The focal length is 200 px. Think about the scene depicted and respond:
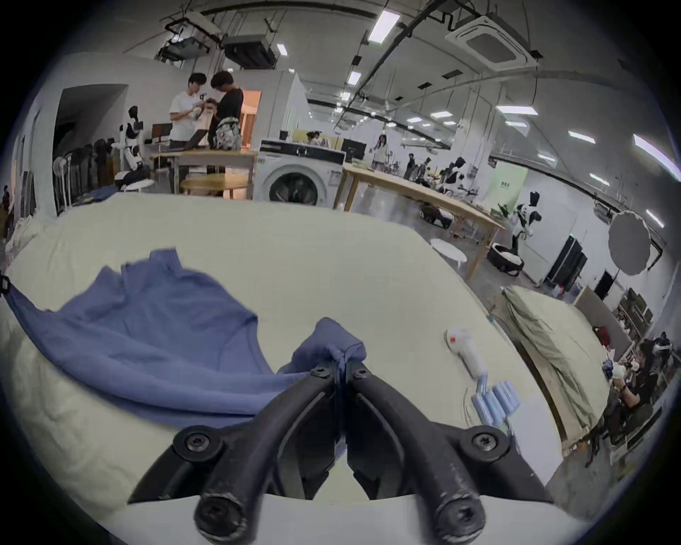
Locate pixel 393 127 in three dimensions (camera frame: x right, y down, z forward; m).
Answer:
(2.057, -5.621, 6.332)

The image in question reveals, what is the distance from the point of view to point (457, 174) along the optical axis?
3257 mm

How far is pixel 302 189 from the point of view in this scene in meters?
1.344

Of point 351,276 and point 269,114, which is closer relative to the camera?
point 351,276

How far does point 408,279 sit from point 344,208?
3.541 feet

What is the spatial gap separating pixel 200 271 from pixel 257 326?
210 mm

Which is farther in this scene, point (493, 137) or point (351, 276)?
point (493, 137)

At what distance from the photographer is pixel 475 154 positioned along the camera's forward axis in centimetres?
468.0

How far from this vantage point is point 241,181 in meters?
1.545

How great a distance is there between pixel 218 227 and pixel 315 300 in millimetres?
426

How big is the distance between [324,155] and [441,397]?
4.519ft

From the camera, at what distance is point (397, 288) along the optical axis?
515mm

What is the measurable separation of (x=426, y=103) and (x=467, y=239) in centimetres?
606.7

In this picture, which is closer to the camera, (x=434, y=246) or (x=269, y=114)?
(x=434, y=246)

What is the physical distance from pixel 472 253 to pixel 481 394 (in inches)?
146.36

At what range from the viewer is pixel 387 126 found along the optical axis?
20.822ft

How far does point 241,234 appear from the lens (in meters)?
0.558

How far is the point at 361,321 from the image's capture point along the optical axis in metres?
0.390

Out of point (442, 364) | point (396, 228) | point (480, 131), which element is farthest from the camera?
point (480, 131)

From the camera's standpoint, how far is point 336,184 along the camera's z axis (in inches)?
51.87

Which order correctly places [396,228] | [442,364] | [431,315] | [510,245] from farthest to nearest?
[510,245]
[396,228]
[431,315]
[442,364]

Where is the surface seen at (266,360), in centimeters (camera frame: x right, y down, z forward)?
(-11.1, 13.3, 27.4)

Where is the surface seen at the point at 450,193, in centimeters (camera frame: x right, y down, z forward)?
(227.4, -161.5, 355.1)
